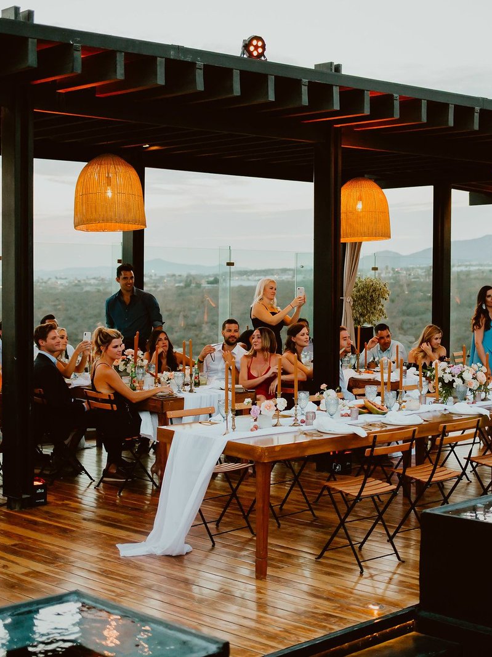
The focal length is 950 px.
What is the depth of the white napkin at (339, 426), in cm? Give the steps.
Edges: (314, 420), (366, 436)
Physical span ~ 36.0 cm
Apparent span = sqrt((366 - 314)**2 + (436 - 420)**2) = 54 px
Depth = focal length * physical span / apparent span = 950 * 36.0 / 54 = 633.3 cm
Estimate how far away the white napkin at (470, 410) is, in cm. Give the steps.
Edges: (446, 407), (490, 411)
Physical span ~ 33.8 cm
Apparent span = sqrt((490 - 446)**2 + (411 - 407)**2) = 44 px
Depth = focal length * physical span / apparent span = 950 * 33.8 / 44 = 729.8 cm
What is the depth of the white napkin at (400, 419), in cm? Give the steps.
Edges: (384, 417), (423, 420)
Physical span ~ 27.4 cm
Apparent span = sqrt((423 - 384)**2 + (420 - 417)**2) = 39 px
Depth = focal length * physical span / apparent span = 950 * 27.4 / 39 = 667.4 cm
